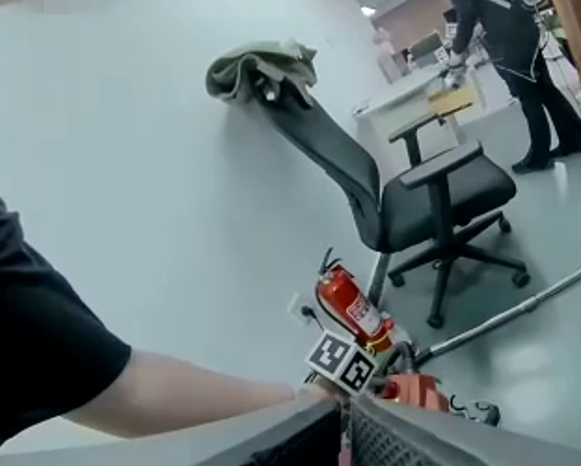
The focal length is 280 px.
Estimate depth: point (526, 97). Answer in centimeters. Around 113.4 centimeters
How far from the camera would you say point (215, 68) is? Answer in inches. Around 31.8 inches
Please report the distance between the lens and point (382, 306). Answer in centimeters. Around 134.5 centimeters
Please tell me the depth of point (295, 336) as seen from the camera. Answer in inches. Around 37.7 inches
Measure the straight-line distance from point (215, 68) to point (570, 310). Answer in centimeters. Around 142.4 centimeters
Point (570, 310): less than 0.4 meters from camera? No
